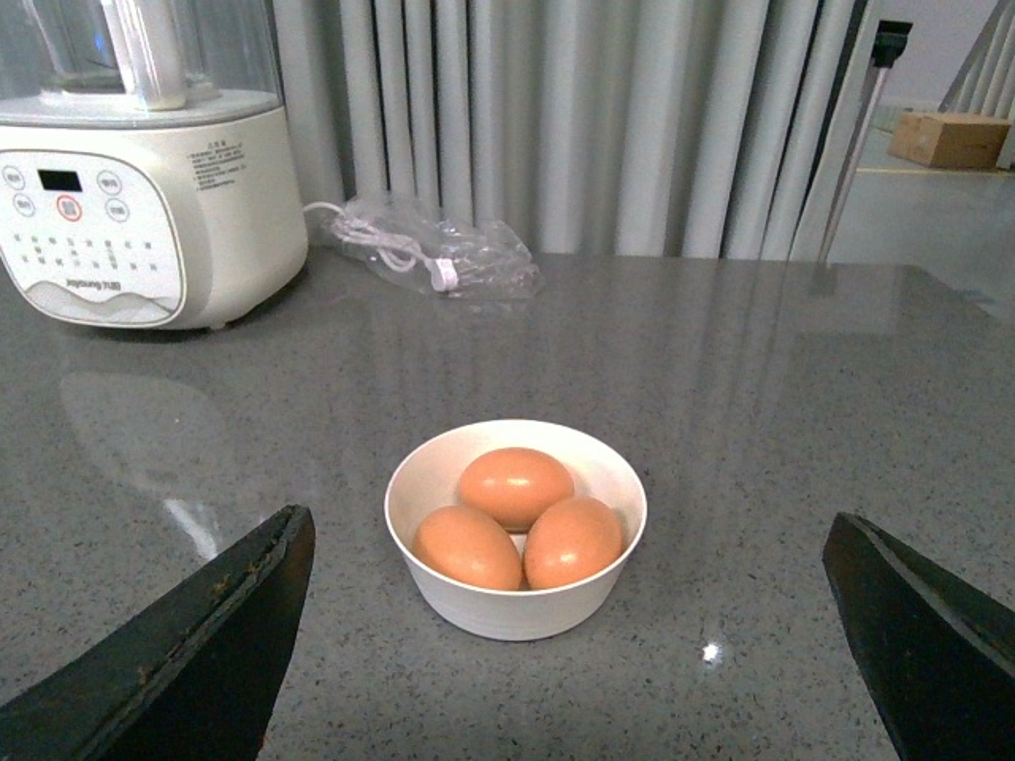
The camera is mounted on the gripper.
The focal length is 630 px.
Query: Which would hide a larger part of the camera image when carried close to the lens, the egg at column 576, row 538 or the round white bowl at column 424, row 482?
Result: The round white bowl.
Query: If the egg at column 576, row 538 were tagged 'large' and the round white bowl at column 424, row 482 tagged 'small', would the tags be wrong?
Result: Yes.
